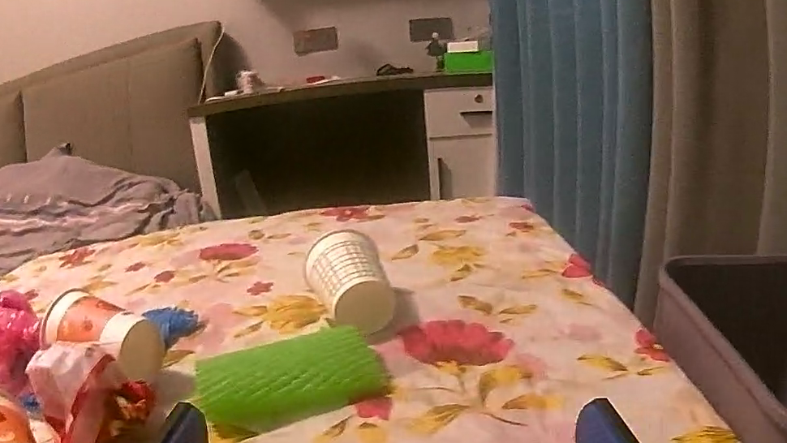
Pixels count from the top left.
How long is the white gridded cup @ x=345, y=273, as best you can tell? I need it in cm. 9.4cm
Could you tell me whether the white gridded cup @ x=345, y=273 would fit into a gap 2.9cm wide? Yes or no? no
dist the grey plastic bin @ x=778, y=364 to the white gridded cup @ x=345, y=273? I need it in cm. 44.8cm
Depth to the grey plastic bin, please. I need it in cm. 40.1cm
